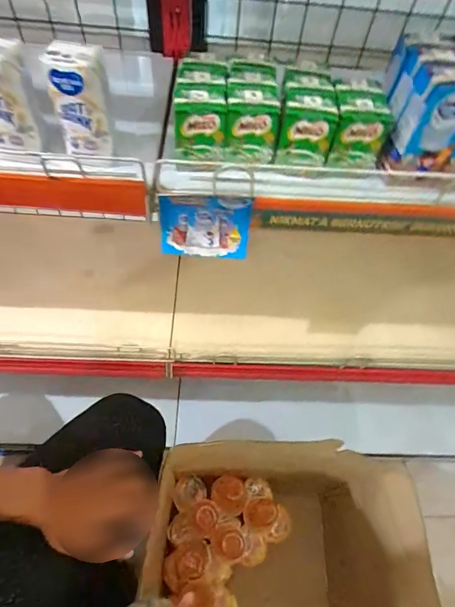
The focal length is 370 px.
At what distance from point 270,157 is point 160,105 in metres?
0.169

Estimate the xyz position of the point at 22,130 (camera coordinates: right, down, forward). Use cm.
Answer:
(-20.3, -17.1, 36.3)

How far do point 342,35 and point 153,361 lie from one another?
1.990ft

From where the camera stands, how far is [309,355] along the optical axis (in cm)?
67.3

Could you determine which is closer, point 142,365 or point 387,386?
point 142,365

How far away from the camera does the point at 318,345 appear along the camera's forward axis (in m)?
0.681

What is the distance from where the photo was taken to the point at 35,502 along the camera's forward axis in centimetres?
37.9

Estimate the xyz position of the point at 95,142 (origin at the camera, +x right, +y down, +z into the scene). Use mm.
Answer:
(-135, -164, 375)

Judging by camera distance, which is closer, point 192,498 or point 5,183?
point 5,183

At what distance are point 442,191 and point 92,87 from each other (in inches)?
14.24

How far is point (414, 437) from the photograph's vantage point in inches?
38.11

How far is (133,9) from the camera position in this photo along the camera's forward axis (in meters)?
0.577

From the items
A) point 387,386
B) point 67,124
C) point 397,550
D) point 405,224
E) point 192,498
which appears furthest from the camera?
point 387,386

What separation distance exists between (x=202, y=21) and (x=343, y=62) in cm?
24.1

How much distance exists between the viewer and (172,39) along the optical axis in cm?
65.0

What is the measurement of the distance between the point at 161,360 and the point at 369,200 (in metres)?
0.435

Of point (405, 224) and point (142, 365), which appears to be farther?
point (142, 365)

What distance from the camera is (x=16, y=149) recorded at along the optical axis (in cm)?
36.9

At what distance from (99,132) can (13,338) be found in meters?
0.437

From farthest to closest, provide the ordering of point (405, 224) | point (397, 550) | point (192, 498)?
point (192, 498) → point (397, 550) → point (405, 224)

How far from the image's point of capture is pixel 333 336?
2.276 ft

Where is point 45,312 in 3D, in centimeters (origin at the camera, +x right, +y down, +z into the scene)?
(-34.2, 1.6, 68.8)

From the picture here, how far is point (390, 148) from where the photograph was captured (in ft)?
1.322
